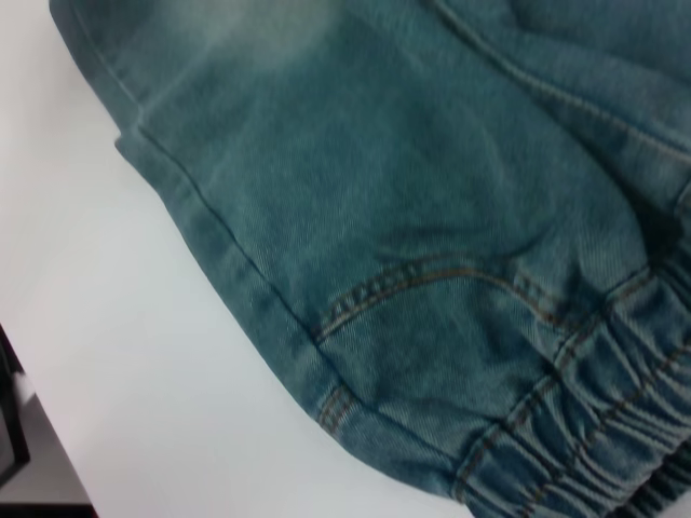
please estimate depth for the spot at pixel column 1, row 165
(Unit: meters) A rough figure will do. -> The camera is 0.43 meters from the spot at pixel column 1, row 165.
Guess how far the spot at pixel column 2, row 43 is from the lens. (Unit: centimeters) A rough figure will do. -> 47 centimeters or so.
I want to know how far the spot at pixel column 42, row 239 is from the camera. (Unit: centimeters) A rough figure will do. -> Maybe 38 centimeters.
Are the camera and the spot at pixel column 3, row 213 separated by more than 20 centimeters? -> Yes.
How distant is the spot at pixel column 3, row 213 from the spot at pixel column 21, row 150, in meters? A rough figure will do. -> Close to 0.04 meters.
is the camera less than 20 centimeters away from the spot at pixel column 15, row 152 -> No.
